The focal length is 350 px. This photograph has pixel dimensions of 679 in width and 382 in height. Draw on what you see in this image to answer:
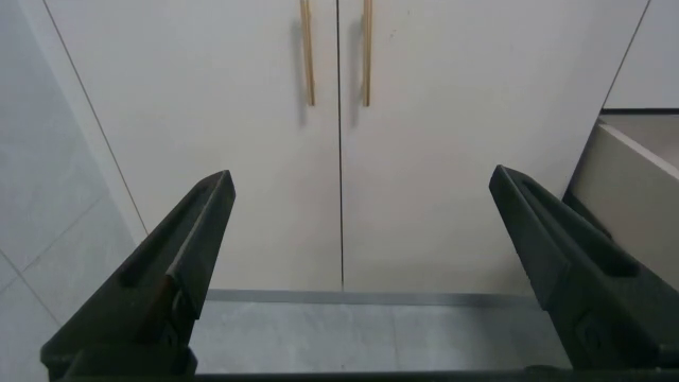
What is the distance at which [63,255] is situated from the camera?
544 millimetres

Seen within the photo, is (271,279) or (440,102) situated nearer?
(440,102)

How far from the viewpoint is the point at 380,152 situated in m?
0.58

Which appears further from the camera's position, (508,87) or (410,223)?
(410,223)

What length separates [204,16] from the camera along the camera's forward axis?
463 millimetres

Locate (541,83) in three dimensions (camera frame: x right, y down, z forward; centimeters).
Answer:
(30.3, -16.8, 50.8)

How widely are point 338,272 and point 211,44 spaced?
0.51m

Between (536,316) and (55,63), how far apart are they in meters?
1.09

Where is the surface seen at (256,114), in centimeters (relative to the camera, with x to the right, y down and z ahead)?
(-12.7, -12.9, 54.5)

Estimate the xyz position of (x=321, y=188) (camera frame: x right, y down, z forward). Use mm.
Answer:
(-27, -15, 630)

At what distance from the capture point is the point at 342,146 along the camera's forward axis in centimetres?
57.8

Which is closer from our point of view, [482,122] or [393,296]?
[482,122]

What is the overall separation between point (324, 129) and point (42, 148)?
415mm

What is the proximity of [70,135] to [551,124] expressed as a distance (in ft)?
2.51

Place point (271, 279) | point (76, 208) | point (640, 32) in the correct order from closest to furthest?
point (640, 32) → point (76, 208) → point (271, 279)

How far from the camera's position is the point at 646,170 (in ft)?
1.54

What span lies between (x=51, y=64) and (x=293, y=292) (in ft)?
2.13

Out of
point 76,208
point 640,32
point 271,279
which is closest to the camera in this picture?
point 640,32

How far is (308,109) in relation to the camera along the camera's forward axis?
1.772ft

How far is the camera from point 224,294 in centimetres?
88.8

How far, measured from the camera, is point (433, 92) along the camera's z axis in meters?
0.52

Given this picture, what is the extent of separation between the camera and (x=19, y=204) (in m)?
0.47

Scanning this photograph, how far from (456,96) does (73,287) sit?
68.2 cm
